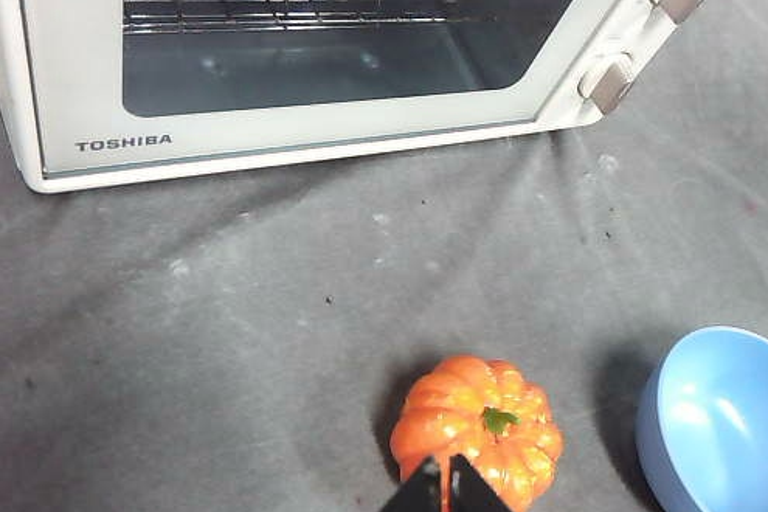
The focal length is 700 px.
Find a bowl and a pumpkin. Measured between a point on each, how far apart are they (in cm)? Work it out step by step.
Bowl: at (747, 442), depth ≈ 44.6 cm
Pumpkin: at (477, 427), depth ≈ 33.3 cm
Difference in the image plane ≈ 17.7 cm
Depth difference = 44.6 - 33.3 = 11.3 cm
Total distance = sqrt(difference in the image plane^2 + depth difference^2) = sqrt(17.7^2 + 11.3^2) = 21.0 cm
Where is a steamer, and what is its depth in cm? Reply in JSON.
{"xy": [311, 45], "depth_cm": 44.4}
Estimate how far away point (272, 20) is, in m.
0.432
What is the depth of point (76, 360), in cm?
32.3
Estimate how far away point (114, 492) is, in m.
0.304
